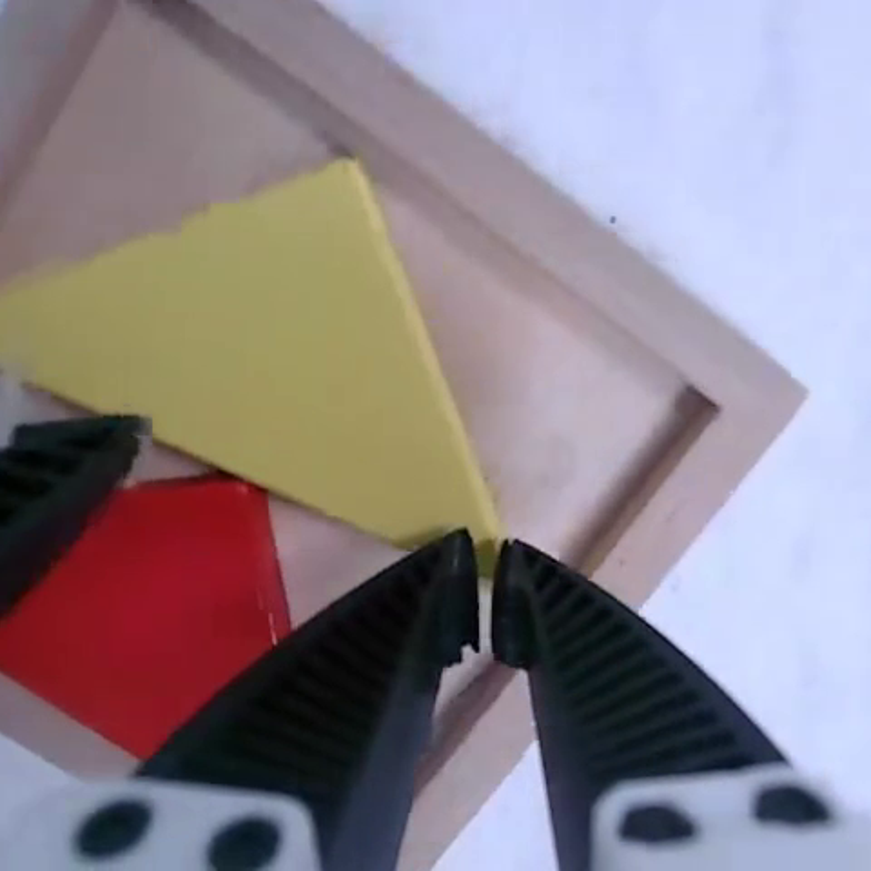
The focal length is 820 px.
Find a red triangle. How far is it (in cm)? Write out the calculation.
Pixel: (164, 599)
Endpoints: (65, 712), (265, 494)
Size in pixels = sqrt((265 - 65)^2 + (712 - 494)^2) = 296 px
Actual size: about 5.3 cm
Distance from the camera = focal length * actual size / size in pixels = 820 * 5.3 / 296 = 14.7 cm
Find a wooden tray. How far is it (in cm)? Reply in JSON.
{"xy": [619, 409], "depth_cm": 13.4}
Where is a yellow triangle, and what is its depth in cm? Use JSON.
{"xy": [260, 327], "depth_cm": 12.4}
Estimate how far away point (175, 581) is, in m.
0.136
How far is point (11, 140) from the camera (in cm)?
11.8
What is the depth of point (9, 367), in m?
0.123
